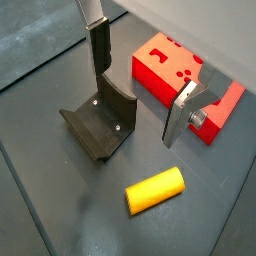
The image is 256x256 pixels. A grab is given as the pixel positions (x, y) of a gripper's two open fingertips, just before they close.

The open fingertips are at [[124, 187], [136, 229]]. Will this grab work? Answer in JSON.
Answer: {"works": false, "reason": "off_balance"}

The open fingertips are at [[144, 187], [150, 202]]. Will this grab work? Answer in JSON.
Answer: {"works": false, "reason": "too_narrow"}

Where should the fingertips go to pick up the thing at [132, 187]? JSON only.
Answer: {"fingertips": [[148, 173], [161, 212]]}

